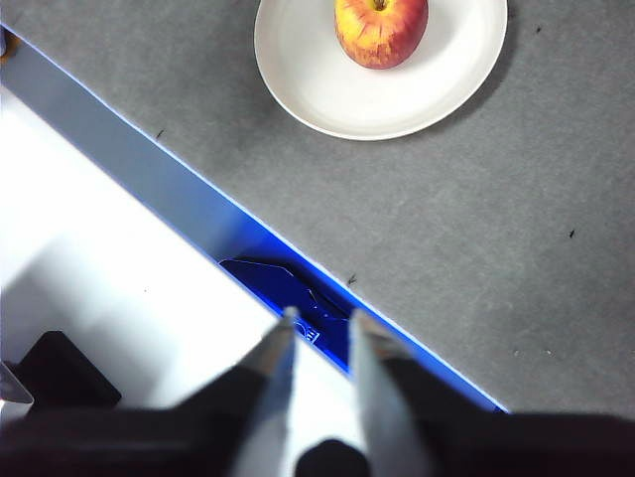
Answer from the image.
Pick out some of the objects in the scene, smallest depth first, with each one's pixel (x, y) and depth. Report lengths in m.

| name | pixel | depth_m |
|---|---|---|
| red yellow apple | [375, 34] | 0.317 |
| black plastic part | [55, 371] | 0.382 |
| white plate | [302, 62] | 0.387 |

